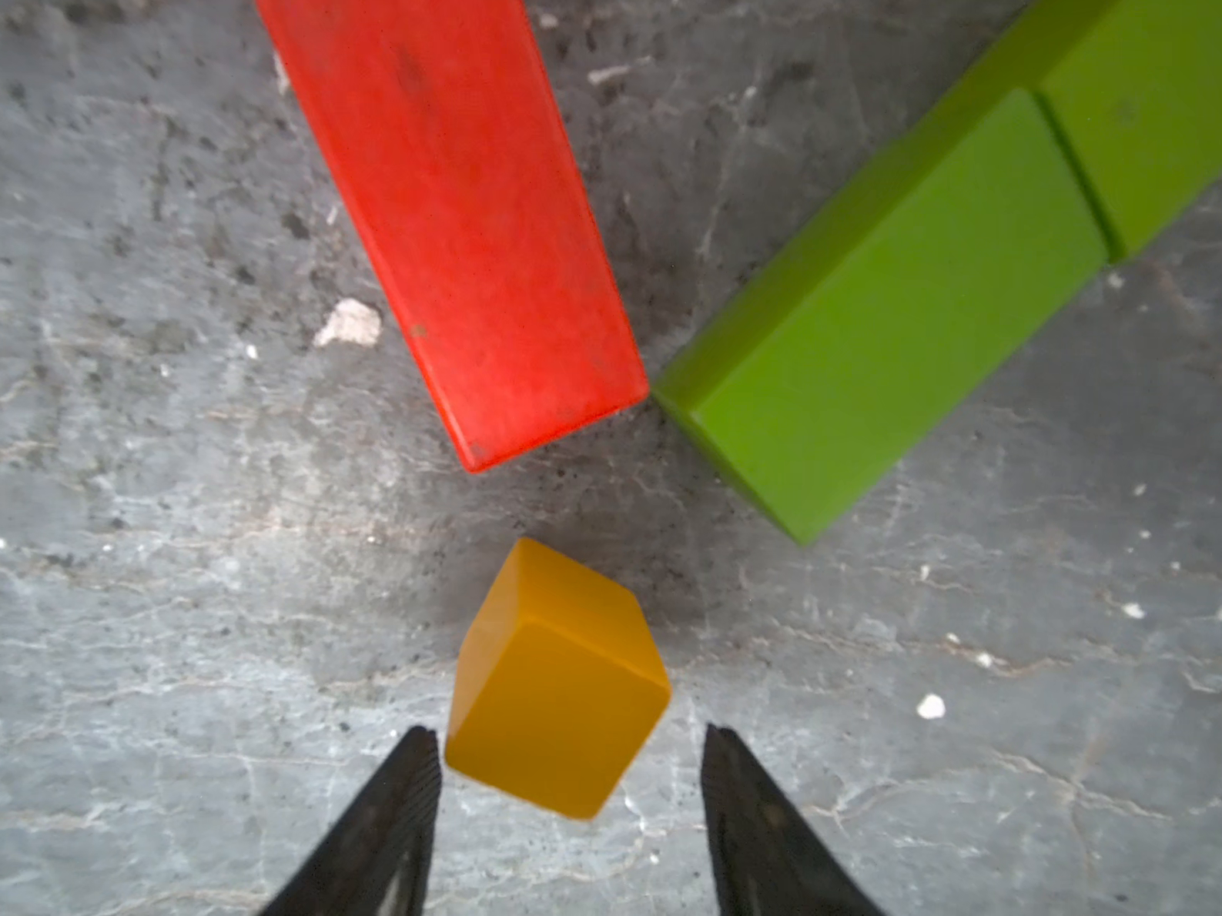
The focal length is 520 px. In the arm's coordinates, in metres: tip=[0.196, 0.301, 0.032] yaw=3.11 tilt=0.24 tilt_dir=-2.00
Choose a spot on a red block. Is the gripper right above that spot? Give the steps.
Red block: pixel (417, 77)
Where the gripper would land: (587, 751)
Error right in the picture: about -0.022 m
Error up in the picture: about 0.097 m
Picture right, in the arm's axes = (cos(yaw), sin(yaw)) = (cos(3.11), sin(3.11)) = (-1.000, 0.032)
Picture up, in the arm's axes = (-sin(yaw), cos(yaw)) = (-0.032, -1.000)
Move = error right * picture right + error up * picture up = -0.022 * (-1.000, 0.032) + 0.097 * (-0.032, -1.000) = (0.019, -0.098) m
New position = tip + move = (0.196, 0.301) + (0.019, -0.098) = (0.215, 0.203) m
Distance to move = sqrt(0.019^2 + (-0.098)^2) = 0.100 m
Lined up (within 0.02 m)? 0.100 >= 0.02, so no
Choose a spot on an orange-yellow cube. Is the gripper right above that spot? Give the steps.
Orange-yellow cube: pixel (561, 696)
Where the gripper would land: (587, 751)
Error right in the picture: about -0.005 m
Error up in the picture: about 0.017 m
Picture right, in the arm's axes = (cos(yaw), sin(yaw)) = (cos(3.11), sin(3.11)) = (-1.000, 0.032)
Picture up, in the arm's axes = (-sin(yaw), cos(yaw)) = (-0.032, -1.000)
Move = error right * picture right + error up * picture up = -0.005 * (-1.000, 0.032) + 0.017 * (-0.032, -1.000) = (0.004, -0.017) m
New position = tip + move = (0.196, 0.301) + (0.004, -0.017) = (0.200, 0.284) m
Distance to move = sqrt(0.004^2 + (-0.017)^2) = 0.017 m
Lined up (within 0.02 m)? 0.017 < 0.02, so yes
